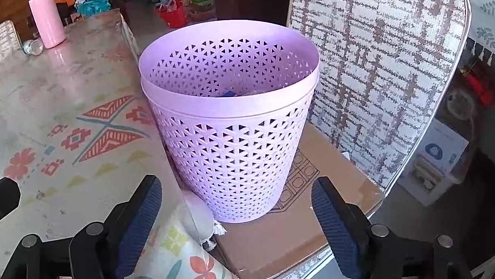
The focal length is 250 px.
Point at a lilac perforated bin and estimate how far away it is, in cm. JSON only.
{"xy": [232, 148], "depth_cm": 23.9}
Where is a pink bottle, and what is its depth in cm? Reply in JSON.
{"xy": [42, 1], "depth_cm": 41.3}
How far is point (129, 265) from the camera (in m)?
0.068
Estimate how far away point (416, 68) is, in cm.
34.0
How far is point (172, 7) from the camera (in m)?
2.555
